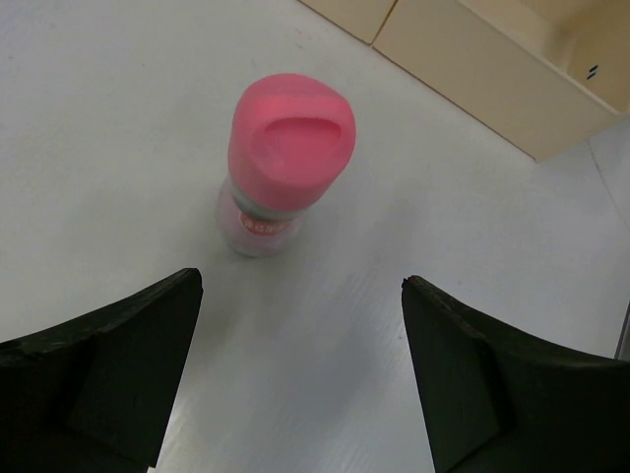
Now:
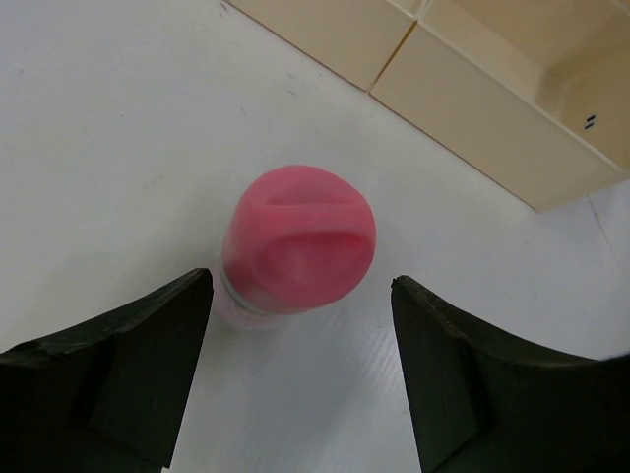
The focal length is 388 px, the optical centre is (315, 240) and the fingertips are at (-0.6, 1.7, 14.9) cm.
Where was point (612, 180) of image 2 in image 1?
[610, 123]
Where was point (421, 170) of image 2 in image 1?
[423, 121]
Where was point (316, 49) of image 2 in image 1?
[322, 4]
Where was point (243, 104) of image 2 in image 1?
[254, 56]
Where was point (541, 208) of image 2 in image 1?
[542, 158]
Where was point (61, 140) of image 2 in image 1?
[89, 88]
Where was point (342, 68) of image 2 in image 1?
[346, 22]
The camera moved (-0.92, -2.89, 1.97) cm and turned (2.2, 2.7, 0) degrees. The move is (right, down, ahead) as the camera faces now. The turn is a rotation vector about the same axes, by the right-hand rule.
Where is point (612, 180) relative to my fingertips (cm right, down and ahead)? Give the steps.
Match in image 1: (610, 123)
Lens distortion: small
Corrected for the turn = (610, 123) rotated by (-2.2, -2.7, 0) degrees = (579, 143)
Shift in y = 143 - 180 = -37 px
Pixels from centre = 143 - 240 = -97 px
Depth = (focal length · move down - pixels from centre · move ahead) / shift = (388 · (-2.89) - (-97) · 1.97) / (-37) = (-1121.32 - (-191.09)) / (-37) = -930.23 / (-37) = 25.1 cm
Right of the camera ≈ 19.5 cm
Down from the camera ≈ -3.9 cm
From the fingertips = (right, down, depth) - fingertips = (19.5, -3.9, 25.1) - (-0.6, 1.7, 14.9) = (20.1, -5.6, 10.2) cm
Between the fingers? no
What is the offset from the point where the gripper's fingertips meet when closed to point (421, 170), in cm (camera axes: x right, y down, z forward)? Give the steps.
Match in image 1: (423, 121)
Lens distortion: small
Corrected for the turn = (423, 121) rotated by (-2.2, -2.7, 0) degrees = (402, 138)
Shift in y = 138 - 170 = -32 px
Pixels from centre = 138 - 240 = -102 px
Depth = (focal length · move down - pixels from centre · move ahead) / shift = (388 · (-2.89) - (-102) · 1.97) / (-32) = (-1121.32 - (-200.94)) / (-32) = -920.38 / (-32) = 28.8 cm
Right of the camera = (x - centre x) · depth / focal length = (421 - 315) · 28.8 / 388 = 7.9 cm
Down from the camera = (y - centre y) · depth / focal length = (170 - 240) · 28.8 / 388 = -5.2 cm
From the fingertips = (right, down, depth) - fingertips = (7.9, -5.2, 28.8) - (-0.6, 1.7, 14.9) = (8.5, -6.9, 13.9) cm
Between the fingers? no
